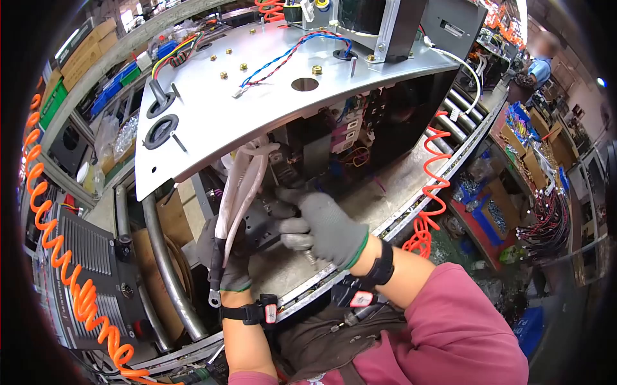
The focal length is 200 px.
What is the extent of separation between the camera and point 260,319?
10.89 inches

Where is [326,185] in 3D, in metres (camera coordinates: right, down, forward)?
(0.015, -0.014, 0.452)

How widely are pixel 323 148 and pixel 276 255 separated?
0.768 ft

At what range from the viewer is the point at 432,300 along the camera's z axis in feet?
0.60

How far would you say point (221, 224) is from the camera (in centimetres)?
21.8

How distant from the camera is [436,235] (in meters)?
1.16

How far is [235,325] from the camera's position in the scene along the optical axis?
0.24 meters

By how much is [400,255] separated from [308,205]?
149 millimetres

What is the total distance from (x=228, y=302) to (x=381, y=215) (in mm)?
352

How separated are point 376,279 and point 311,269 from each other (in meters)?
0.17

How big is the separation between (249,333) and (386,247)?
0.25 metres

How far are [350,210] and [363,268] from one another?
0.673ft

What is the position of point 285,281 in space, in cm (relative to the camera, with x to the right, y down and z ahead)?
(-6.6, 17.4, 35.5)

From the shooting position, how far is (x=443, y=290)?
0.602ft

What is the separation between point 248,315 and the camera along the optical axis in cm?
25.5

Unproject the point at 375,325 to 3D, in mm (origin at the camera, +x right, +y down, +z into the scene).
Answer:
(144, 345, 411)

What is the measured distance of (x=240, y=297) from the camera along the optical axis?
0.853ft

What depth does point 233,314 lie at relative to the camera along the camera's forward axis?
252mm
